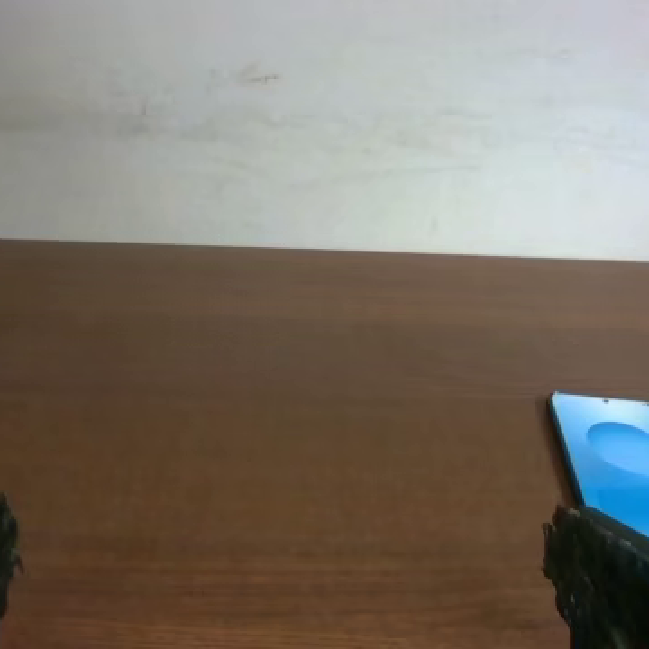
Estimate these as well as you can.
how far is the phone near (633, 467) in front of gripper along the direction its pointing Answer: Looks like 0.200 m.
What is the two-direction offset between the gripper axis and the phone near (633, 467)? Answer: Shift 0.202 m right and 0.153 m down.
